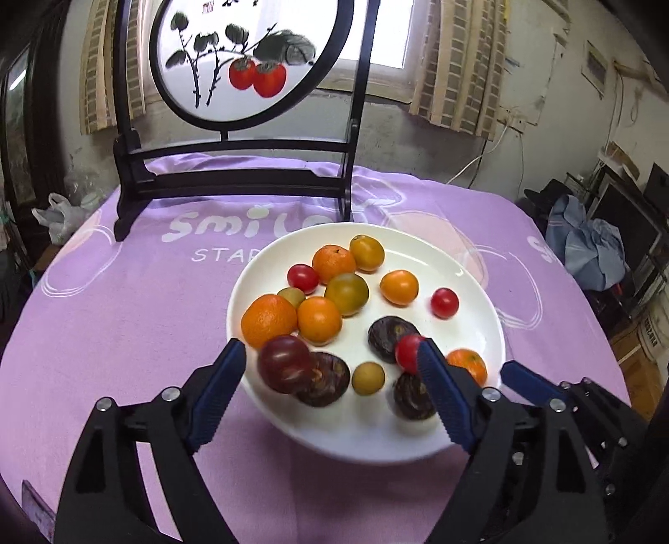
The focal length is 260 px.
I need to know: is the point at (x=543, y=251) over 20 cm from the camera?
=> Yes.
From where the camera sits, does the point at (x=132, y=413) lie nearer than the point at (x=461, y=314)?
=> Yes.
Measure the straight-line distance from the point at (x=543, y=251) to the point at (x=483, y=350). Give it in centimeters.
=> 32.5
